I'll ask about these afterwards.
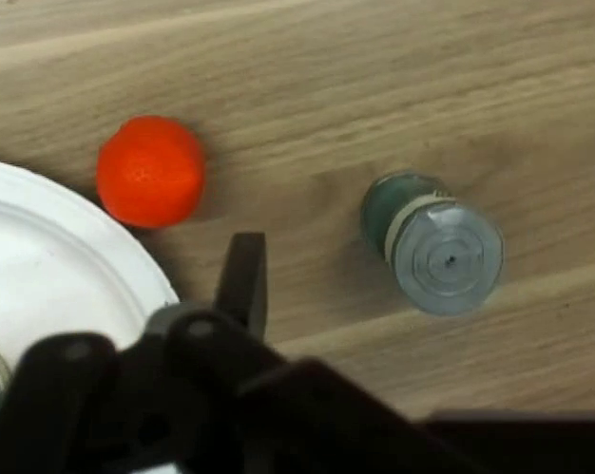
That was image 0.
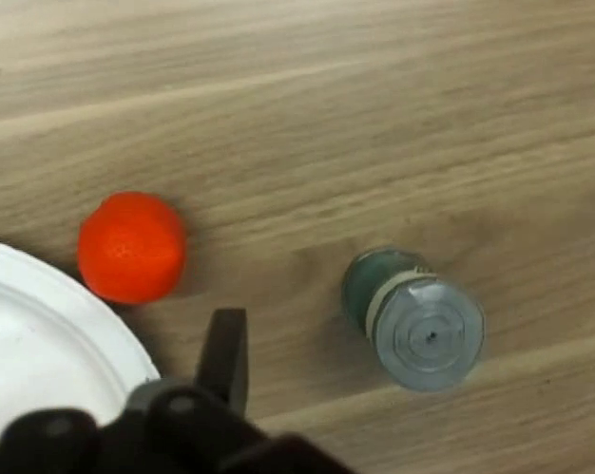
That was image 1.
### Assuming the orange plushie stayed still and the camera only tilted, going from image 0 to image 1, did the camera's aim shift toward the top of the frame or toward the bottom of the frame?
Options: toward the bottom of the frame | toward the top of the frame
toward the top of the frame

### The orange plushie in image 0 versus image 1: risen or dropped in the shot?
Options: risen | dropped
risen

